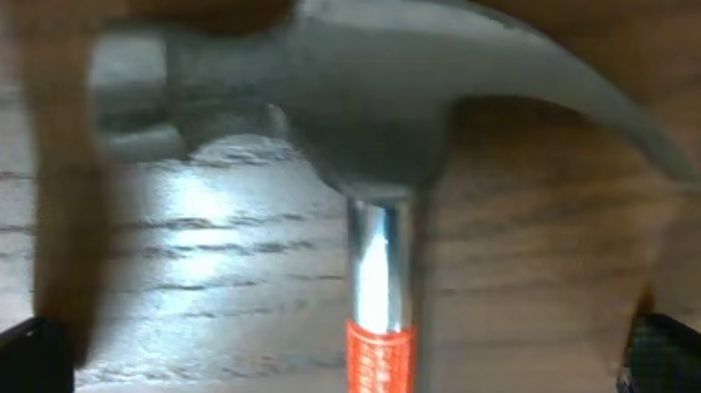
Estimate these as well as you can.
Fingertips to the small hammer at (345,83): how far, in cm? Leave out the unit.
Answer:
5.3
